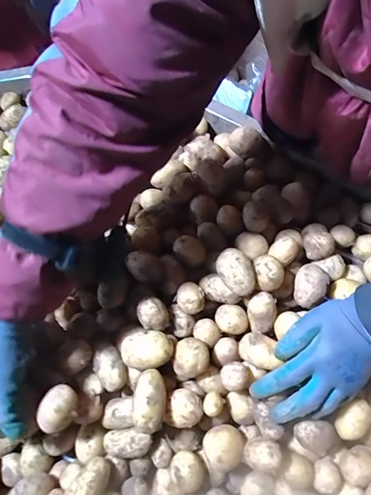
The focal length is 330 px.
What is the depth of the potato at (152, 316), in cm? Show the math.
Opposite edges: (153, 297), (153, 330)
Real size ≈ 4.4 cm
Size in the image = 330 - 297 = 33 px
Depth = focal length · real size / size in the image = 330 · 4.4 / 33 = 44.0 cm
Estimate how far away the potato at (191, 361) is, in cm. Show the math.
Opposite edges: (191, 337), (191, 378)
Real size ≈ 5.2 cm
Size in the image = 378 - 337 = 41 px
Depth = focal length · real size / size in the image = 330 · 5.2 / 41 = 41.9 cm
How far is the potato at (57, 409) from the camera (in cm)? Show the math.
Opposite edges: (57, 385), (57, 433)
Real size ≈ 5.5 cm
Size in the image = 433 - 385 = 48 px
Depth = focal length · real size / size in the image = 330 · 5.5 / 48 = 37.8 cm
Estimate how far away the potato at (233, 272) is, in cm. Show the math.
Opposite edges: (221, 252), (252, 292)
Real size ≈ 6.6 cm
Size in the image = √((252 - 221)² + (292 - 252)²) = 51 px
Depth = focal length · real size / size in the image = 330 · 6.6 / 51 = 42.7 cm
